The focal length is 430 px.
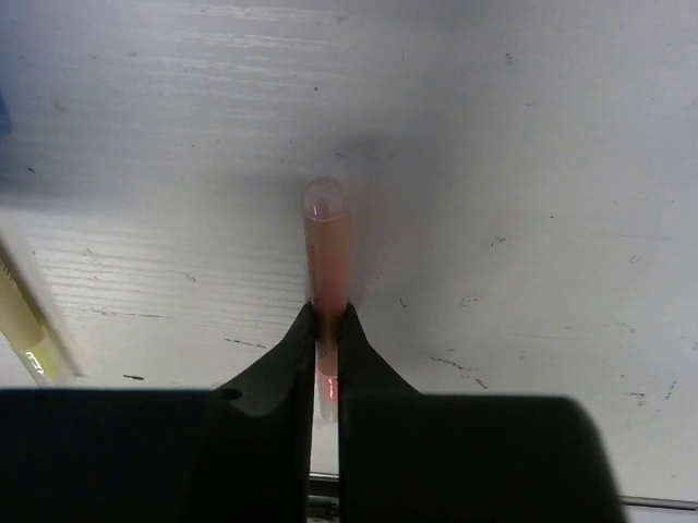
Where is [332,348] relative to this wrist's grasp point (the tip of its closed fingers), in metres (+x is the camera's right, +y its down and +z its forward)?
(0.000, 0.012, 0.004)

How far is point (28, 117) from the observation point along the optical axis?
3.94 inches

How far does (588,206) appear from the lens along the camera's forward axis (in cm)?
11.1

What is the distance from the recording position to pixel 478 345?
0.160 metres

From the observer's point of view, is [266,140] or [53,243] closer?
[266,140]

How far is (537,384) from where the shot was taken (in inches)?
7.00

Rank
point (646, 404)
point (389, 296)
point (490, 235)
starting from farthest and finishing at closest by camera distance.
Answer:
point (646, 404)
point (389, 296)
point (490, 235)

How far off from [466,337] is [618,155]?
8.0 cm

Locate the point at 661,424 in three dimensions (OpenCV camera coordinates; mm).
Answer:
(148, 74, 200)

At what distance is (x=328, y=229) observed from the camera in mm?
115

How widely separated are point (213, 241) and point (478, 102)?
0.082m

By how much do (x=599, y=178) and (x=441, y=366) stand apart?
0.094 meters

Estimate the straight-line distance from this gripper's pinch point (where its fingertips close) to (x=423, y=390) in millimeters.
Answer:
65

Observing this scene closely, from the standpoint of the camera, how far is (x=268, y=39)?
8.5 centimetres

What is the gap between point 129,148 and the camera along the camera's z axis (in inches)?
4.14

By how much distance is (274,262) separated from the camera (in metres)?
0.132

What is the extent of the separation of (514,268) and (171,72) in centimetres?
10.5

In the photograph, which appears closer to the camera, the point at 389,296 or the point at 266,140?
the point at 266,140

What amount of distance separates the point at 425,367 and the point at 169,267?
0.104m

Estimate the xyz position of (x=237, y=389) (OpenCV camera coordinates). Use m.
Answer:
(-0.021, 0.023, 0.080)

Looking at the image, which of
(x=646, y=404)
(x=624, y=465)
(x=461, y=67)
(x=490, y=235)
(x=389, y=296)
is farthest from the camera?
(x=646, y=404)

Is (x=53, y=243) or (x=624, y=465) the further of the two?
(x=53, y=243)

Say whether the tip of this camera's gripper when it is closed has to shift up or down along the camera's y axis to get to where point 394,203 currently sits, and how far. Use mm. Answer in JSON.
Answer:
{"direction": "up", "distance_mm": 34}

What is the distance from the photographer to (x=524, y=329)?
0.496ft

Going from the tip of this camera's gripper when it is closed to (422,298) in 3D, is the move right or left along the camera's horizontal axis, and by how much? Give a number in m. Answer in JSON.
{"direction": "right", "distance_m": 0.030}

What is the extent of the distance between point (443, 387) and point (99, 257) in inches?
5.52

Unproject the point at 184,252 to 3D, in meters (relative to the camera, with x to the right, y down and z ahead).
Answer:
(-0.051, -0.005, 0.131)
